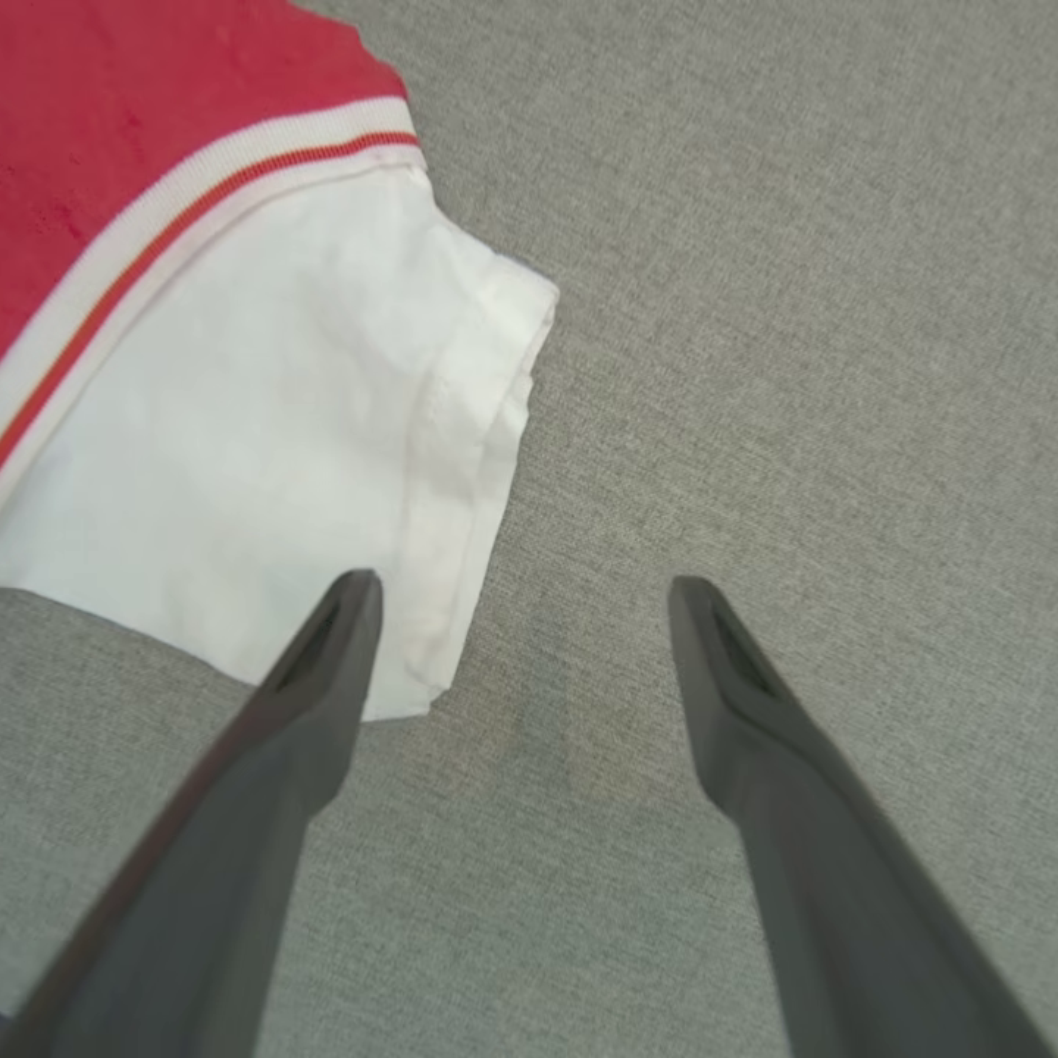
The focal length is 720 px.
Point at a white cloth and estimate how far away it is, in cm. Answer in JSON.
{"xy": [278, 453], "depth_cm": 16.5}
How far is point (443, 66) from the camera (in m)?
0.180
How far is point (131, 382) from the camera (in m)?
0.163
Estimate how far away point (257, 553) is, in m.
0.168
